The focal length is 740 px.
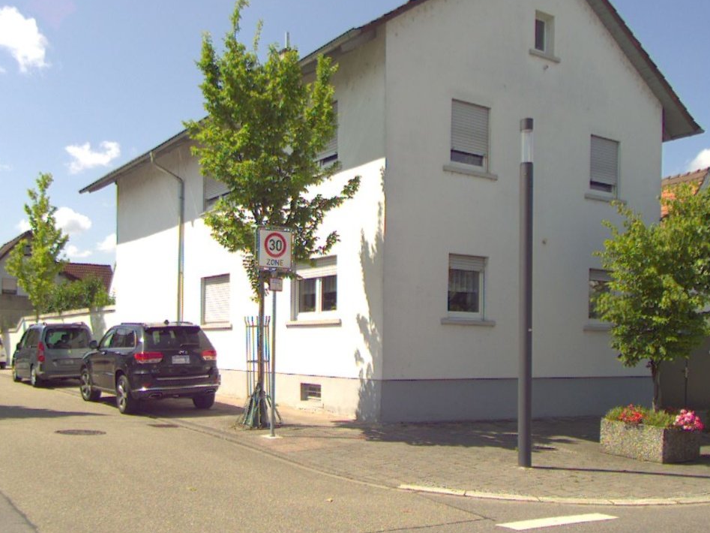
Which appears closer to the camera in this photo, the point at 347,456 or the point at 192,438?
the point at 347,456

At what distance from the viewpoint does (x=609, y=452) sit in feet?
37.9

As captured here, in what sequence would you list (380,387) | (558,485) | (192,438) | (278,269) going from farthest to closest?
(380,387)
(278,269)
(192,438)
(558,485)

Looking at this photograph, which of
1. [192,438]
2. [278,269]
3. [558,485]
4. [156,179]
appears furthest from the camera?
[156,179]

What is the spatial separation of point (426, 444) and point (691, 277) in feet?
15.3

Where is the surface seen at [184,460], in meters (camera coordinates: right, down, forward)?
(-2.15, 2.35, 9.01)

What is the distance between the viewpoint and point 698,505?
8.20 meters

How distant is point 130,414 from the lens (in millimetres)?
14011

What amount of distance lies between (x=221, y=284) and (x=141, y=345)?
495 centimetres

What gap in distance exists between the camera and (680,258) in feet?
38.9

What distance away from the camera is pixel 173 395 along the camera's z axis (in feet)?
47.6

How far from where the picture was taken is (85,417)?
12.9 meters

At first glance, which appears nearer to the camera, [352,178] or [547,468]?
[547,468]

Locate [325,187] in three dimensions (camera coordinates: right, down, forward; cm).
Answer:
(-63, -149, 1482)

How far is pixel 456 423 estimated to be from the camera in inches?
538

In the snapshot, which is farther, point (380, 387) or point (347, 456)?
point (380, 387)

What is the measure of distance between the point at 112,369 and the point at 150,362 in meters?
1.22

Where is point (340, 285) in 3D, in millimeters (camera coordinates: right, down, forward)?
(-295, 356, 14222)

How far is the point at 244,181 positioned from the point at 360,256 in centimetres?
299

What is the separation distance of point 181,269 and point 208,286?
4.92 ft

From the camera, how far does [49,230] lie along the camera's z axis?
27.2 m

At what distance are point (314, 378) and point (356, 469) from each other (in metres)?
5.51

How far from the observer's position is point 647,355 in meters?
11.6
